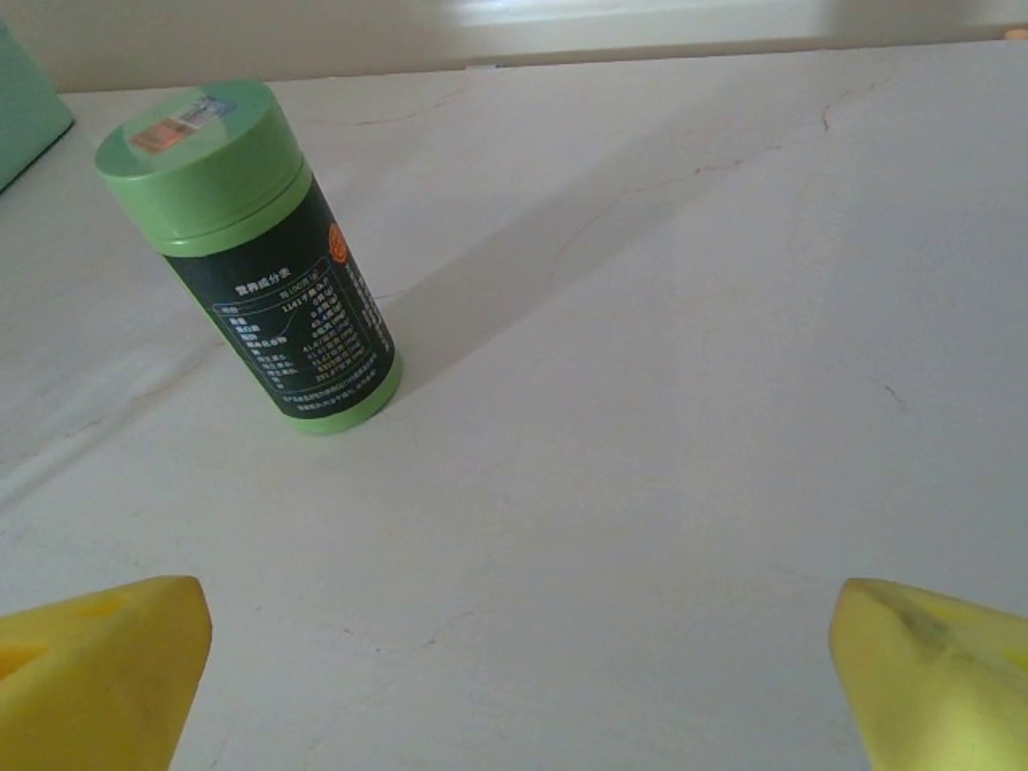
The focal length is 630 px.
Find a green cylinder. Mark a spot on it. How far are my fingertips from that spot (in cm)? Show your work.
Where the fingertips would meet: at (520, 611), depth ≈ 9.4 cm
Green cylinder: at (209, 172), depth ≈ 15.3 cm
Ahead = object depth - fingertip depth = 15.3 - 9.4 = 5.9 cm
Right of the fingertips ≈ -7.5 cm
Down from the fingertips ≈ -8.6 cm
Total distance = √(ahead² + right² + down²) = √(5.9² + (-7.5)² + (-8.6)²) = 12.8 cm
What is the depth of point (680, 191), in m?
0.283
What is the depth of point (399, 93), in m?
0.411
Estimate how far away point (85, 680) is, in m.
0.069
